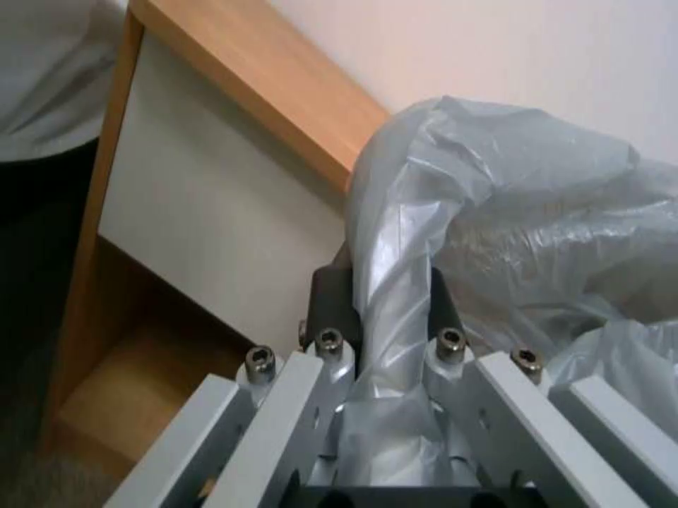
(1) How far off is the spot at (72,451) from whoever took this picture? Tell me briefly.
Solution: It's 41.7 cm away.
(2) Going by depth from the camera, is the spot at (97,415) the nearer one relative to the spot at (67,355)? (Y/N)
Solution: N
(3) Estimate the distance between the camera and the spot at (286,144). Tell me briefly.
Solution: Roughly 25.5 cm from the viewpoint.
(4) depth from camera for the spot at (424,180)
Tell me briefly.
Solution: I'd estimate 12.1 cm.
